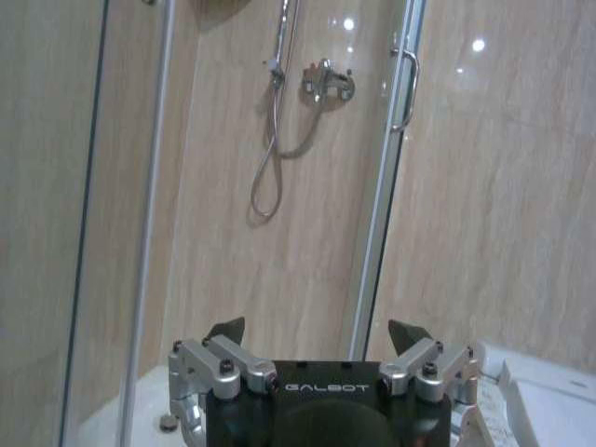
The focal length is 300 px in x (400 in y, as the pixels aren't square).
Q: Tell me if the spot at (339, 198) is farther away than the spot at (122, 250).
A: yes
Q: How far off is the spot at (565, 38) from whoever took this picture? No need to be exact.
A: 110 centimetres
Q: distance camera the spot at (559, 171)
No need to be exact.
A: 111 centimetres
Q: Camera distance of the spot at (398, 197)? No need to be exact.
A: 118 centimetres
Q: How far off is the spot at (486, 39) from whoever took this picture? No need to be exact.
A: 114 centimetres
